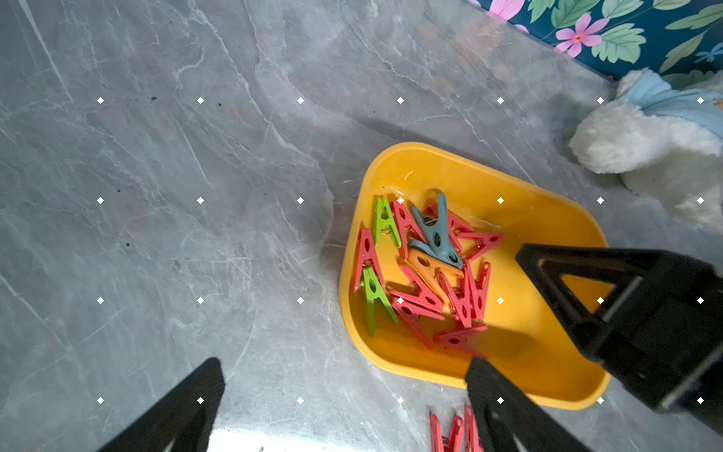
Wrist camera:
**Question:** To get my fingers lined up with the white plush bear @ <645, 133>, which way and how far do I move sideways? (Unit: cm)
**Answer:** Compared with the fingertips, the white plush bear @ <645, 133> sits off to the side by 31.3 centimeters right.

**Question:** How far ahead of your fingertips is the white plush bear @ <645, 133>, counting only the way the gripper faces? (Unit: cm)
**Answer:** The forward distance from the fingertips along the tool axis to the white plush bear @ <645, 133> is 21.8 centimeters.

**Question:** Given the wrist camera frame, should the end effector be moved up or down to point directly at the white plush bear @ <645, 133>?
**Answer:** Judging by the wrist camera, the tool tip reaches alignment with the white plush bear @ <645, 133> by moving up.

